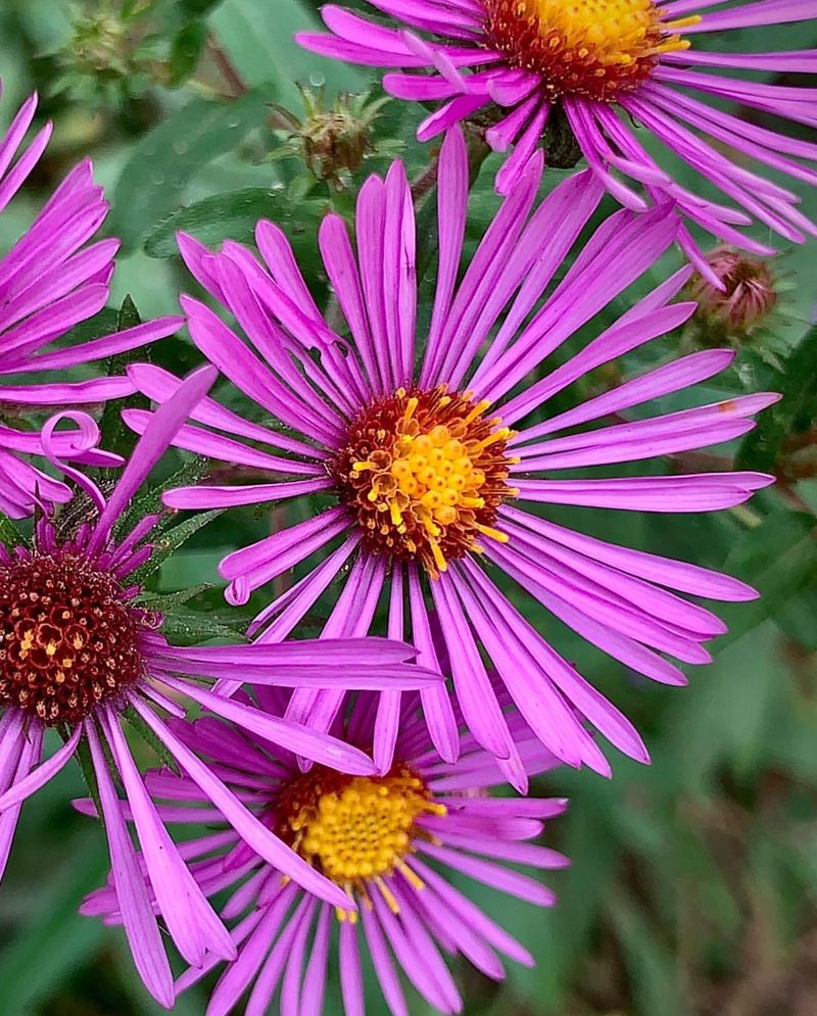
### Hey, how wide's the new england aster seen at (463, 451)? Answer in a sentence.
A gripper closing on the new england aster seen at (463, 451) needs an opening of about 4.5 cm.

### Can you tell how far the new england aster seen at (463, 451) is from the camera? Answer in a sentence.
The new england aster seen at (463, 451) is at a depth of 12.5 cm.

